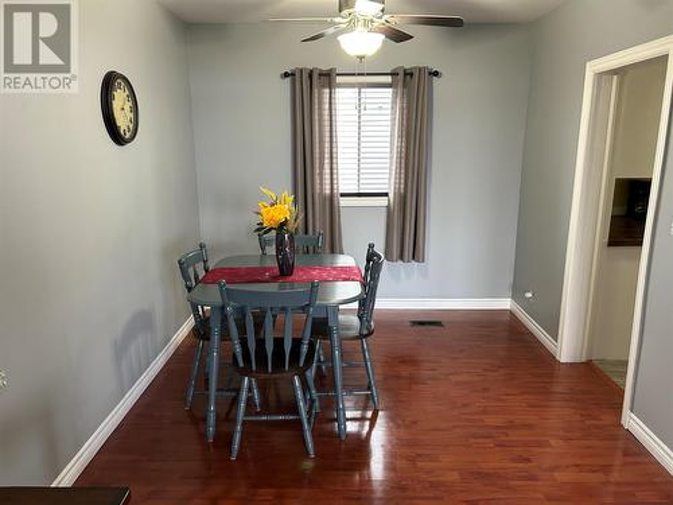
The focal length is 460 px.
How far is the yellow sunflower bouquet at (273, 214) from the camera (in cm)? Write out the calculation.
Edges: (263, 187), (263, 234)
Real size ~ 27.3 cm
Apparent size = 234 - 187 = 47 px
Distance = focal length * real size / apparent size = 460 * 27.3 / 47 = 267.2 cm
